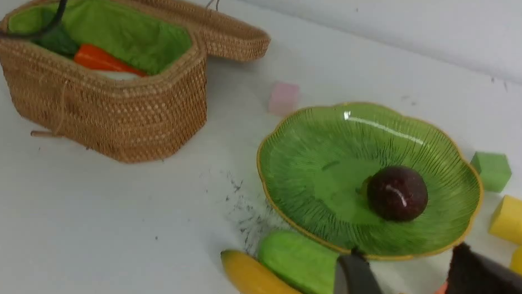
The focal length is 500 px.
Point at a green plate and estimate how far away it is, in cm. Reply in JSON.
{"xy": [331, 145], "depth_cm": 66.3}
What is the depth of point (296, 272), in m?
0.495
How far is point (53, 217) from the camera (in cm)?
58.8
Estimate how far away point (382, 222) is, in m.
0.579
